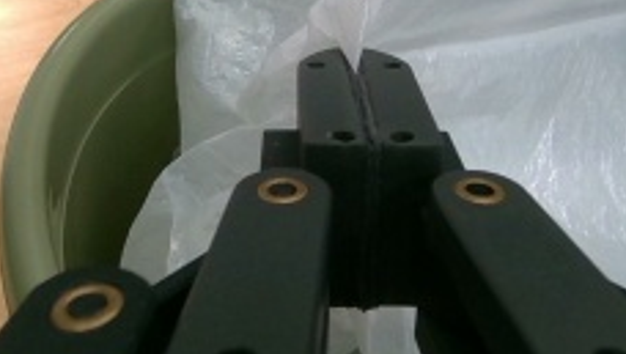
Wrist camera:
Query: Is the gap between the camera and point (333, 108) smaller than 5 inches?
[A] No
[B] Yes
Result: B
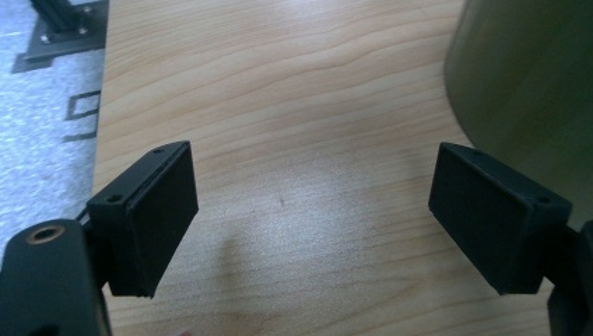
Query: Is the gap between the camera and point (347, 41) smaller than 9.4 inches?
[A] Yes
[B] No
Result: A
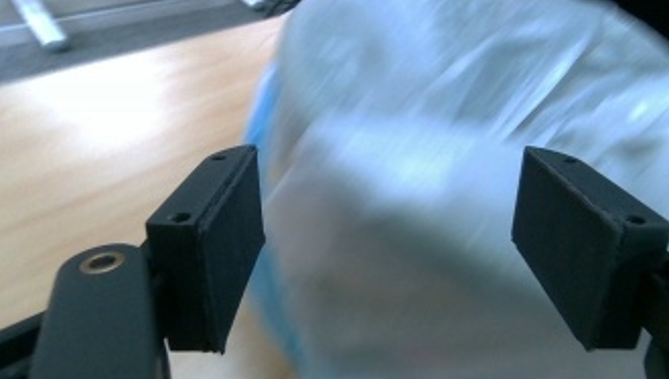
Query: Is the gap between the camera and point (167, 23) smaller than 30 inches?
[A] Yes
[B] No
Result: B
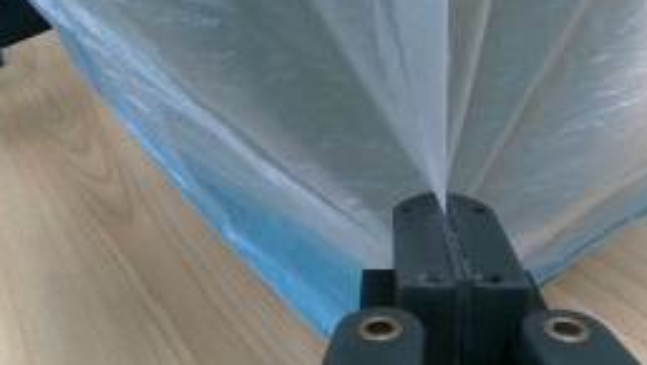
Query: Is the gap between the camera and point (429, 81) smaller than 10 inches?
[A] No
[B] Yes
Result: B
